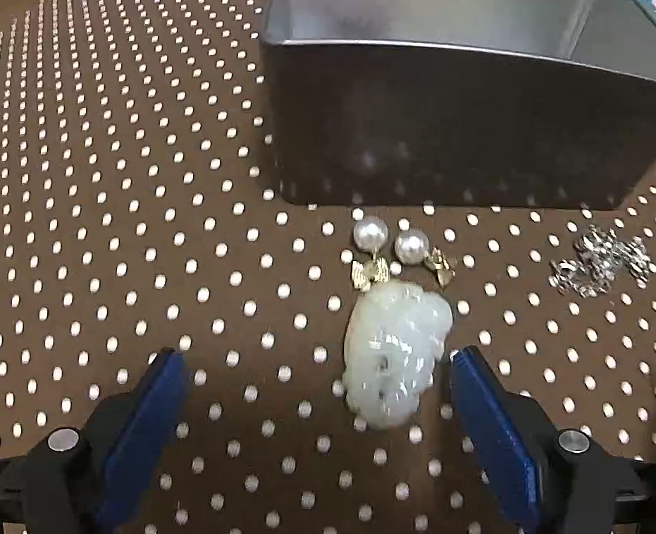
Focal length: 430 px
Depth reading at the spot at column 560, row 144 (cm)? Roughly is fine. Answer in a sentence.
The spot at column 560, row 144 sits 12cm from the camera.
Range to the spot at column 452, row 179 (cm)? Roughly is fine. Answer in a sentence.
The spot at column 452, row 179 is at a depth of 14cm.
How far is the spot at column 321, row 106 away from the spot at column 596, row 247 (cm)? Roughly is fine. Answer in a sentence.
The distance of the spot at column 321, row 106 from the spot at column 596, row 247 is about 11cm.
